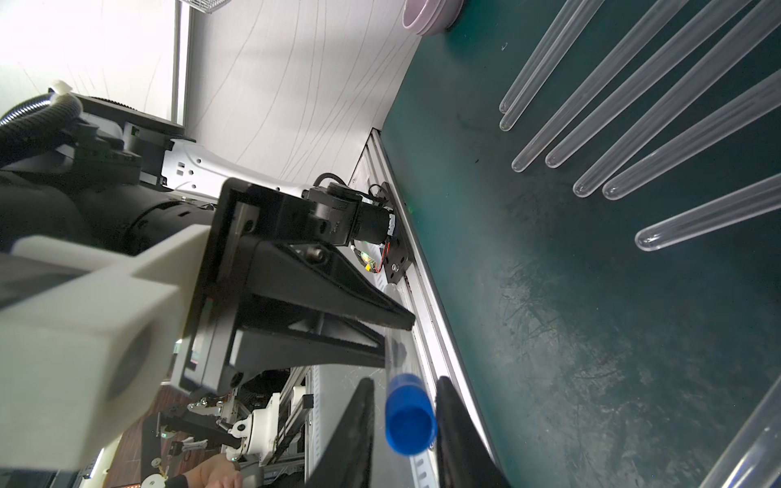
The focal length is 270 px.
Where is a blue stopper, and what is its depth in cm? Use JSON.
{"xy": [410, 422], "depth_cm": 7.6}
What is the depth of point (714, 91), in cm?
16.7
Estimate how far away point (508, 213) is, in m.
0.281
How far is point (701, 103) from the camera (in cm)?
17.1
